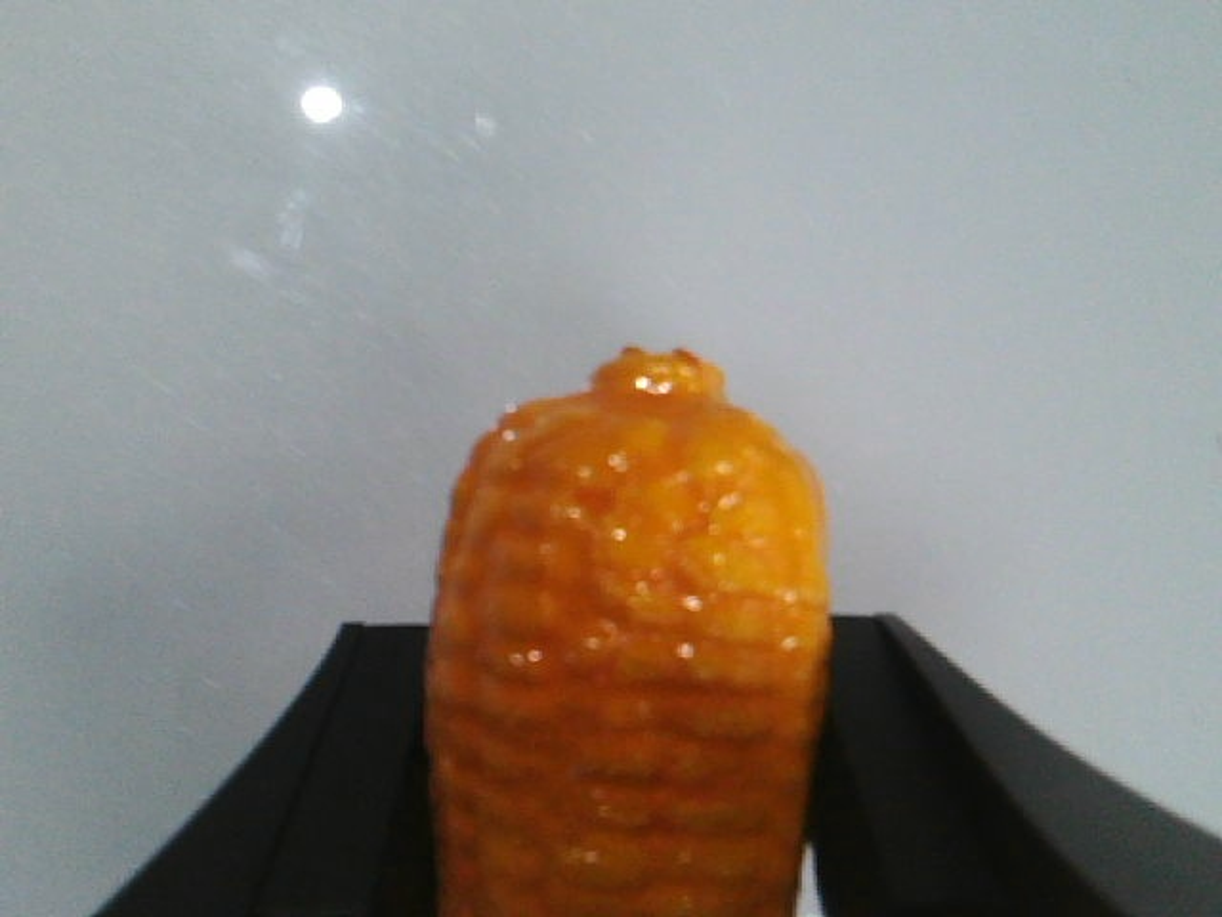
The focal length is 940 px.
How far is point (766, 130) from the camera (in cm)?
17.4
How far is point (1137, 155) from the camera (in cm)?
17.7
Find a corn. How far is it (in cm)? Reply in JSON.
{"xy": [631, 644], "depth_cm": 8.5}
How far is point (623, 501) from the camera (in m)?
0.087
